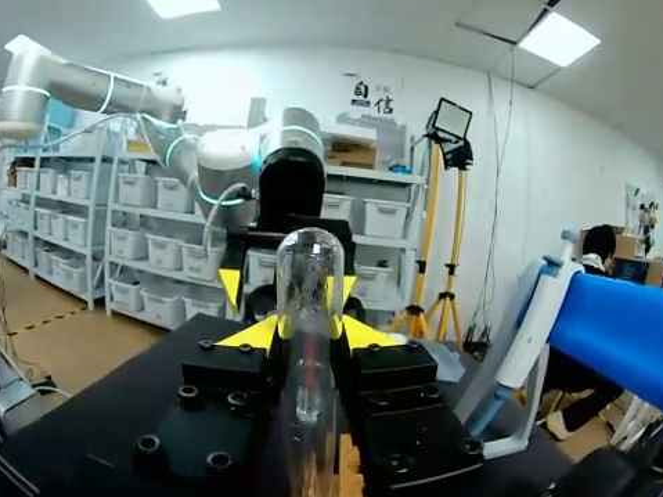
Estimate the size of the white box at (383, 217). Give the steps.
Actual size ≈ 25.1 cm
Endpoints: (365, 216), (404, 220)
Size in pixels = sqrt((404 - 365)^2 + (220 - 216)^2) = 39 px
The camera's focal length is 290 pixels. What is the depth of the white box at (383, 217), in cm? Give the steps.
Depth = focal length * actual size / size in pixels = 290 * 25.1 / 39 = 186.6 cm
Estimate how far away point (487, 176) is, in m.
2.219
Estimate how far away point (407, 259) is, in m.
2.125
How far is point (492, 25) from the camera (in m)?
1.577
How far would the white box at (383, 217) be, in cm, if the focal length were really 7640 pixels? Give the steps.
Depth = focal length * actual size / size in pixels = 7640 * 25.1 / 39 = 4917.0 cm
